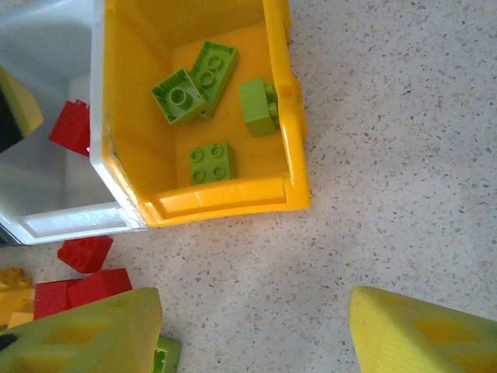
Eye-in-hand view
Which is closest to the pincers, the yellow bin at (151, 39) or the lime green lego at (213, 163)? Return JSON.
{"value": "lime green lego"}
If you want to line up with the green brick at (216, 61), is it a left or a right move? Return JSON.
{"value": "left"}
wrist camera vertical offset from the tool axis to the green brick at (216, 61)
Answer in centimeters. Return JSON. Count down as positive.
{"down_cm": -5.6}
